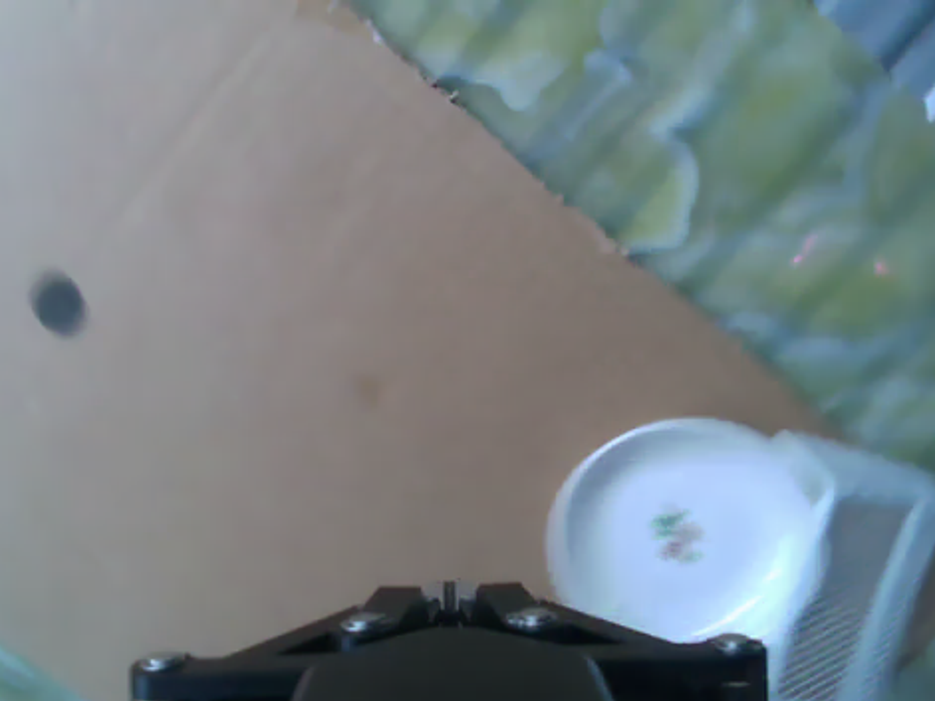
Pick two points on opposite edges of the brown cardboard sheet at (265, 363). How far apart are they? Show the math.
Actual span ≈ 28.4 cm
Edge pixels: (21, 653), (471, 121)
Apparent span = √((471 − 21)² + (653 − 121)²) = 697 px
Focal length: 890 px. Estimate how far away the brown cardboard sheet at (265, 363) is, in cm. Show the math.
Distance from the camera = focal length × actual span / apparent span = 890 × 28.4 / 697 = 36.3 cm
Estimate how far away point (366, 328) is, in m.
0.343
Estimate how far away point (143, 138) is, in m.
0.330
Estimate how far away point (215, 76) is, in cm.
32.5
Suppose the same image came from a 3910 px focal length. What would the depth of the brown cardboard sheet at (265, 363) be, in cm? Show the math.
Distance from the camera = focal length × actual span / apparent span = 3910 × 28.4 / 697 = 159.3 cm
